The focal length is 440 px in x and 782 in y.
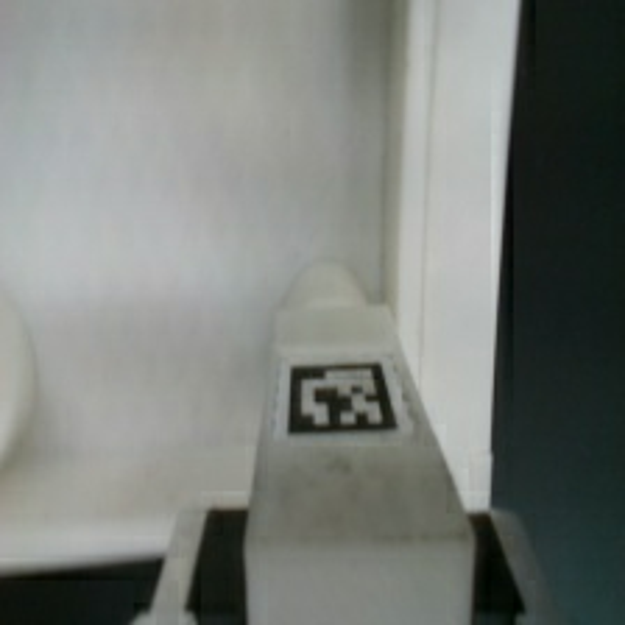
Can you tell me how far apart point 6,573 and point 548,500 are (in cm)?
20.2

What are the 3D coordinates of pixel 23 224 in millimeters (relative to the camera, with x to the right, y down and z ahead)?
(-94, -15, 142)

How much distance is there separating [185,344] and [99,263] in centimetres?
3.1

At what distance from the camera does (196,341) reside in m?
0.15

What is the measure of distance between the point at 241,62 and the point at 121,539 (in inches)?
3.44

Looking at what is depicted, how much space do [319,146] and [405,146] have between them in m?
0.03

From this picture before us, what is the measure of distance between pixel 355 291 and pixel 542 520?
0.09m

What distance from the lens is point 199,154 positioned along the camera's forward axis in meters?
0.14

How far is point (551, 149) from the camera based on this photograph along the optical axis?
144mm

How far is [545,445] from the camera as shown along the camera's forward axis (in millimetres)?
161

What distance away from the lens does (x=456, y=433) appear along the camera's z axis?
12.9 centimetres

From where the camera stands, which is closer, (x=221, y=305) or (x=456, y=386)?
(x=456, y=386)

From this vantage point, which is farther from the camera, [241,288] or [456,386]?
[241,288]

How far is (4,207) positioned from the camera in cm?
14.1

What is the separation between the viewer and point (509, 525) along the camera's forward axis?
0.08m

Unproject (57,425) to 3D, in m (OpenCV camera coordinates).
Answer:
(-0.089, 0.023, 0.152)

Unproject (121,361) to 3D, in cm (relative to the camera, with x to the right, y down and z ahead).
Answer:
(-6.6, 1.0, 15.0)

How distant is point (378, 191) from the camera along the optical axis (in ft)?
0.47

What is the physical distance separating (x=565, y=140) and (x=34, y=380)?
7.16 inches

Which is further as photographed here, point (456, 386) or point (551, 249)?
point (551, 249)

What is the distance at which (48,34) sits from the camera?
0.436 ft
